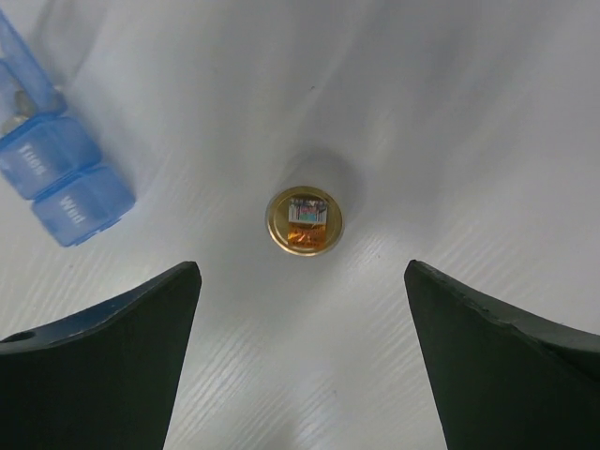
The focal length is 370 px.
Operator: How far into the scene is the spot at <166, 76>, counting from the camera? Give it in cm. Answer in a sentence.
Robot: The camera is separated from the spot at <166, 76> by 17.5cm.
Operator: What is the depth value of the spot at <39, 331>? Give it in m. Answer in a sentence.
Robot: The spot at <39, 331> sits 0.079m from the camera.
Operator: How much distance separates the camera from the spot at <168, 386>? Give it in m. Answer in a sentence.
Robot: Looking through the camera, the spot at <168, 386> is about 0.115m away.
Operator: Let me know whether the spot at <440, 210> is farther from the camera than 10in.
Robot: No.
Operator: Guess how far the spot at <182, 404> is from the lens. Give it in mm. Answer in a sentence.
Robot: The spot at <182, 404> appears at a camera distance of 252mm.
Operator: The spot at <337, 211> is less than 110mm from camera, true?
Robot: No.
